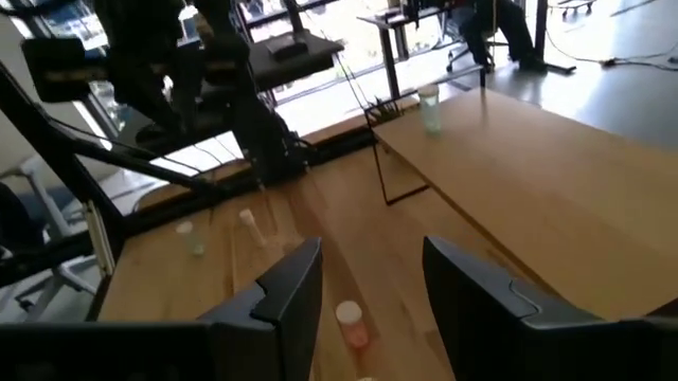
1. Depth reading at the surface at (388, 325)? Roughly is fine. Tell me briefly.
The depth is 42cm.
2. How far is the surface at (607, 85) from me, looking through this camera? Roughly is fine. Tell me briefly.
Roughly 253cm.
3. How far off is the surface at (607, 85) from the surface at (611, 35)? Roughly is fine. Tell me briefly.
Roughly 114cm.
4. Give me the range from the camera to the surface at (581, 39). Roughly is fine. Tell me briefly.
It's roughly 332cm from the lens.
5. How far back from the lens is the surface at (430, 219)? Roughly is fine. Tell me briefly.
The surface at (430, 219) sits about 55cm away.
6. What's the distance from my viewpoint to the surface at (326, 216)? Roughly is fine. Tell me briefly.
Around 62cm.
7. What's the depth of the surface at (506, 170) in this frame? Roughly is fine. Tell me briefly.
Somewhere near 37cm.
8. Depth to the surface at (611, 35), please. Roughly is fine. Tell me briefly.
It's roughly 323cm from the lens.
